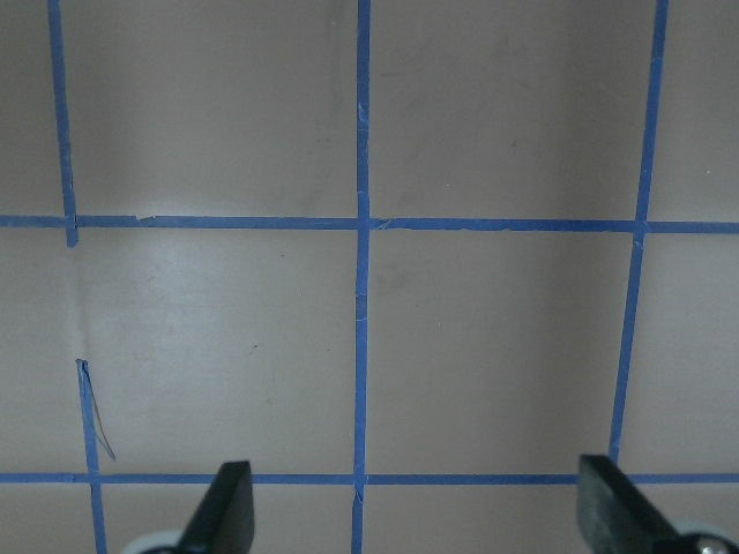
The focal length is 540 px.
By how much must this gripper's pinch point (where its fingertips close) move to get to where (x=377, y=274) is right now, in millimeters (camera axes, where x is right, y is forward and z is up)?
(-7, 304, 60)

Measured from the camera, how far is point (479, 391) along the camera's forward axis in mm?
488

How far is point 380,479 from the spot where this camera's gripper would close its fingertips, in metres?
0.368

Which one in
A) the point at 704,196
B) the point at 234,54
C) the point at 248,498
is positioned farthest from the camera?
the point at 704,196

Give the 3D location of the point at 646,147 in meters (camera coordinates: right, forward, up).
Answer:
(0.228, 0.446, 0.108)

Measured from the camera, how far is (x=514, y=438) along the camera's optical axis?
497mm

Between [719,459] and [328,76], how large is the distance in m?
0.501

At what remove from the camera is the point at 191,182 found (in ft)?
1.461

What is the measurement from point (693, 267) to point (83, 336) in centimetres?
53.7

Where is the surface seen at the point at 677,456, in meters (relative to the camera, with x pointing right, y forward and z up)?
(0.288, 0.505, -0.169)

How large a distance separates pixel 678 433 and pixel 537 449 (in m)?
0.133

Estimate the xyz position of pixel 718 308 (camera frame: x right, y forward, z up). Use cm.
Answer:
(30.9, 47.6, -2.8)

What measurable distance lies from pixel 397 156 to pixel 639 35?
215 mm

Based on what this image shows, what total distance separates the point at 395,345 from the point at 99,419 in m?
0.276

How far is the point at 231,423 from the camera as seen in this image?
489 millimetres

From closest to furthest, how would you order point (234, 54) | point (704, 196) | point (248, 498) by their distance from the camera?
point (248, 498) → point (234, 54) → point (704, 196)

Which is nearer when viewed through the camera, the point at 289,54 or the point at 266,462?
the point at 289,54

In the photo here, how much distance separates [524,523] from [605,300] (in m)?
0.228

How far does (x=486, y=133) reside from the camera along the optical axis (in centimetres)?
44.2

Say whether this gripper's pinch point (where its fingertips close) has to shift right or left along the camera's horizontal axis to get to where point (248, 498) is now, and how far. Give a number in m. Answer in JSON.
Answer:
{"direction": "left", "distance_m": 0.044}

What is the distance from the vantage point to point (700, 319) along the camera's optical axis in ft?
1.568

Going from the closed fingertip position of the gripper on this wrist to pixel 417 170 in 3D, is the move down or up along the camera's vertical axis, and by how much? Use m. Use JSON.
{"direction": "up", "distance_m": 0.147}

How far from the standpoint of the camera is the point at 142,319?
1.535 feet

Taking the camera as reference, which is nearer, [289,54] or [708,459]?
[289,54]

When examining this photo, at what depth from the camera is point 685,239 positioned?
0.463m

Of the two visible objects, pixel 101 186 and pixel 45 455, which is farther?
pixel 45 455

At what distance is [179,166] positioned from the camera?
0.442 m
